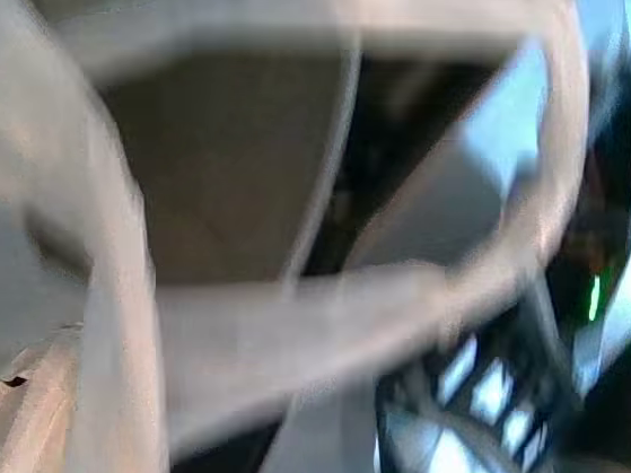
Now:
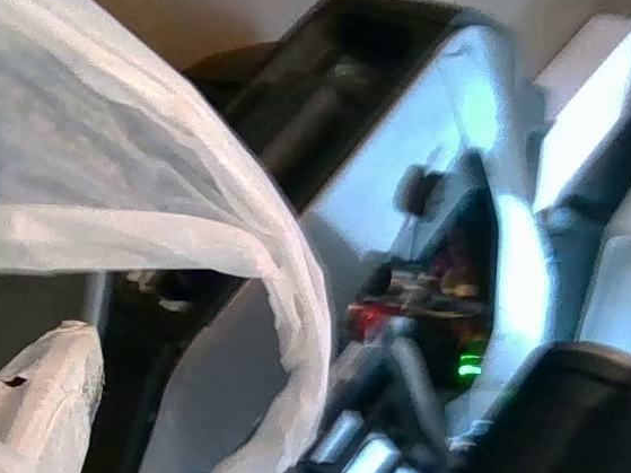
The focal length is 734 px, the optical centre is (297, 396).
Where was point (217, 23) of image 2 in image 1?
out of view
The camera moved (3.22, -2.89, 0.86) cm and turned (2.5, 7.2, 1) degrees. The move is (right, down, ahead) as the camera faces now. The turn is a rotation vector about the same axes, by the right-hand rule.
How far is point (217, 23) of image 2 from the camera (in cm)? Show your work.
Same point in image 1: out of view, so can't triangulate
Depth ≈ 60.0 cm
